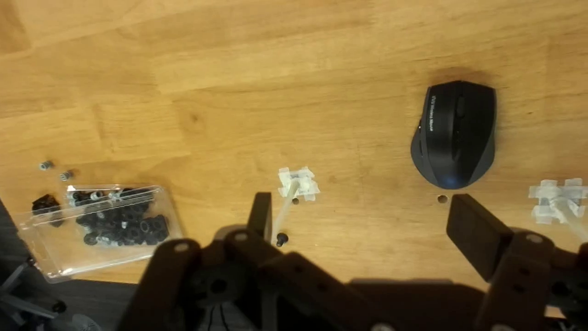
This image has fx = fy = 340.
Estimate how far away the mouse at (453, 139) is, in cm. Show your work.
Physical span: about 9.7 cm
Opposite edges: (450, 189), (457, 81)
Span in pixels = sqrt((457 - 450)^2 + (189 - 81)^2) = 108 px
Depth = focal length * physical span / span in pixels = 340 * 9.7 / 108 = 30.5 cm
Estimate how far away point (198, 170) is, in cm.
42.8
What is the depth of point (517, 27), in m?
0.272
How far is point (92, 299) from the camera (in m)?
2.067
